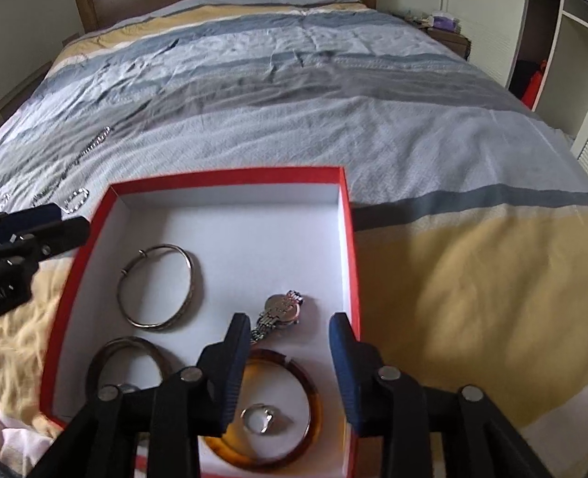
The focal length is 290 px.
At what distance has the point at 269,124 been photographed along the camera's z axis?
30.1 cm

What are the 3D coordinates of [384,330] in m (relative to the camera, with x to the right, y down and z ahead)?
(0.056, 0.056, 0.164)

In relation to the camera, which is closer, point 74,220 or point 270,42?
point 74,220

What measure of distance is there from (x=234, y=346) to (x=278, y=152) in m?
0.22

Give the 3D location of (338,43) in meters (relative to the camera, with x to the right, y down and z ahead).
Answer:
(0.105, -0.453, 0.541)

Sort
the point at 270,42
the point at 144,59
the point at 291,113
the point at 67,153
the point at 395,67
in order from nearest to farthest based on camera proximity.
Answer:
the point at 291,113
the point at 67,153
the point at 395,67
the point at 270,42
the point at 144,59

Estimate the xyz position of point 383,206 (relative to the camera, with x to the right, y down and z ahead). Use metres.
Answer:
(0.072, -0.027, 0.221)

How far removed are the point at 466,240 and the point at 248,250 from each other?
168 millimetres

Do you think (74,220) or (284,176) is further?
(284,176)

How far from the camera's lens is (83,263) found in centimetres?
18.1

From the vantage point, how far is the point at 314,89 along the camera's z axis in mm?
357

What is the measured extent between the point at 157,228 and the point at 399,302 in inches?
7.89

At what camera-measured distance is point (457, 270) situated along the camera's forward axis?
0.18 meters

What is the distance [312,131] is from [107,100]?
19.01 inches

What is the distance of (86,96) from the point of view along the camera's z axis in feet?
1.66

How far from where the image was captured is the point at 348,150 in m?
0.27

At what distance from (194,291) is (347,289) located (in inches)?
4.22

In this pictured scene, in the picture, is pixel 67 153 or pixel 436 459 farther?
pixel 67 153

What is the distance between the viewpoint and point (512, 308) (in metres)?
0.16

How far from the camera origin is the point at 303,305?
0.603 feet

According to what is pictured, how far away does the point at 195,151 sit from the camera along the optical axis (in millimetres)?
288

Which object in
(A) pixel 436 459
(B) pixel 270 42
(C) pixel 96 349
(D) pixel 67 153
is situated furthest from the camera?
(B) pixel 270 42

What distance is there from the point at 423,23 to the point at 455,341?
71.45 inches
